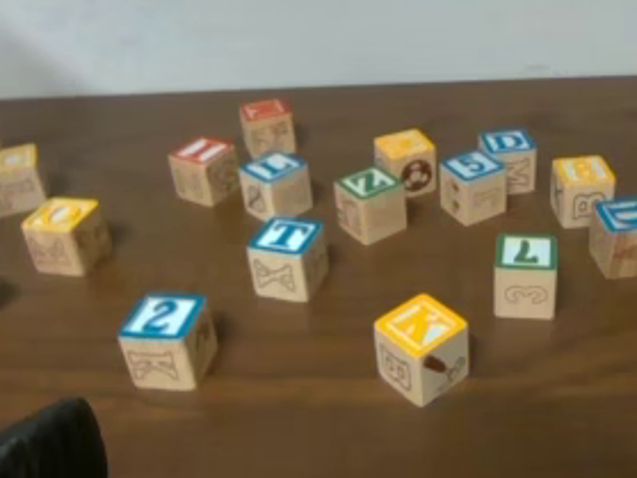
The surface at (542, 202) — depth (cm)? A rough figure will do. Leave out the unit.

44

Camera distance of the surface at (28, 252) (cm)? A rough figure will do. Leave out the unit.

46

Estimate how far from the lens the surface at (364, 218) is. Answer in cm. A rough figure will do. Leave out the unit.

42

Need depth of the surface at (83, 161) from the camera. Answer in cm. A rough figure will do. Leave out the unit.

55

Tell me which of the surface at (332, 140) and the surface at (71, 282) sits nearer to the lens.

surface at (71, 282)

